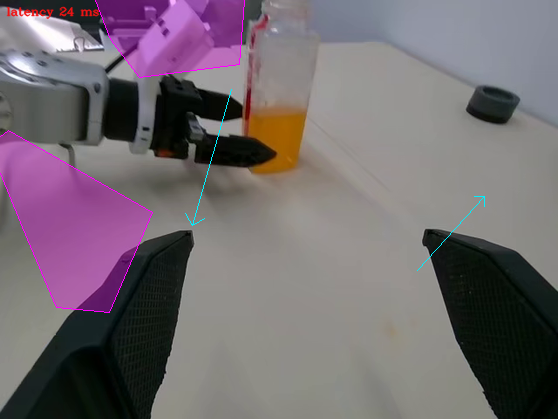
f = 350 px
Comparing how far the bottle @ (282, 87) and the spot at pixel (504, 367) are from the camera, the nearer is the spot at pixel (504, 367).
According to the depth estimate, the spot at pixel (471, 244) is 0.082 m from the camera.
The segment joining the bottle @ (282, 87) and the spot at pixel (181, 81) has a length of 0.084 m.
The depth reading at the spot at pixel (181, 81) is 0.279 m.
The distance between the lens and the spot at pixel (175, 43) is 0.238 m.
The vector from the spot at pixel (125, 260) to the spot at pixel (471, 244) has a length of 0.081 m.
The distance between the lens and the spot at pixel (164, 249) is 0.083 m.
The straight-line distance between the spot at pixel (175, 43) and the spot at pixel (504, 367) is 0.254 m.
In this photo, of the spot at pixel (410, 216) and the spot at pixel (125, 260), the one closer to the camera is the spot at pixel (125, 260).
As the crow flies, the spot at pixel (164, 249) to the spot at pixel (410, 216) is 0.279 m.
